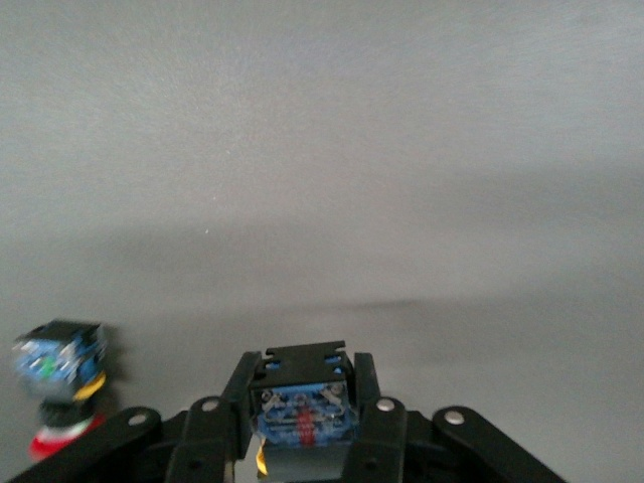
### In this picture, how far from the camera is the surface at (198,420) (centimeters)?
approximately 11.0 centimeters

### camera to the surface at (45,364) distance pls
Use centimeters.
approximately 23.1 centimeters

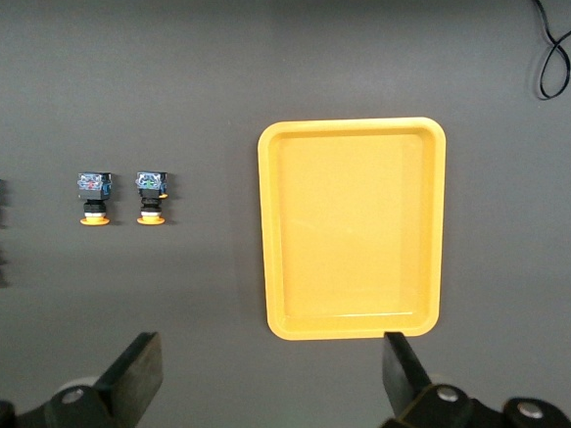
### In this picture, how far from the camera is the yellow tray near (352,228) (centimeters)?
approximately 58.5 centimeters

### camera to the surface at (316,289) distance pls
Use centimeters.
approximately 60.7 centimeters

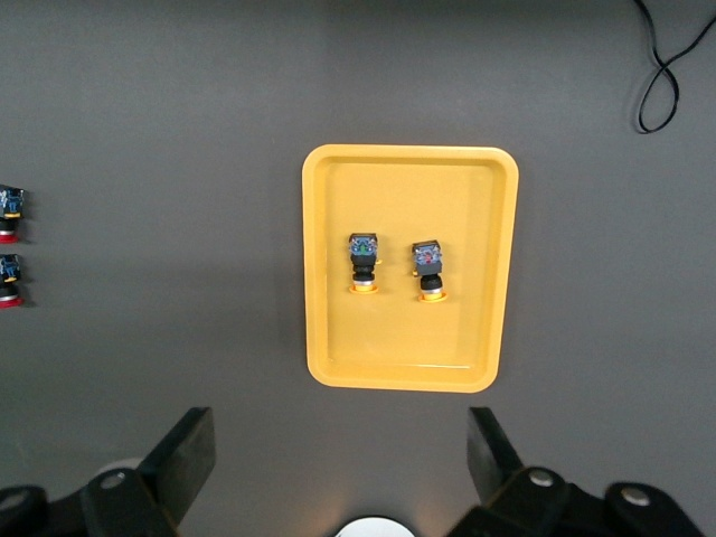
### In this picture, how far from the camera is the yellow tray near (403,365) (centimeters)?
approximately 63.3 centimeters

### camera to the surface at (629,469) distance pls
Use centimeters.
approximately 65.2 centimeters

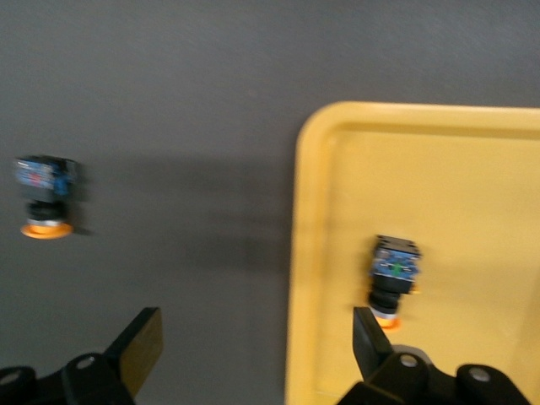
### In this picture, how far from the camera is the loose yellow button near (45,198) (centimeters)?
approximately 31.3 centimeters

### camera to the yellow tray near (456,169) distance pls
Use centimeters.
approximately 26.4 centimeters

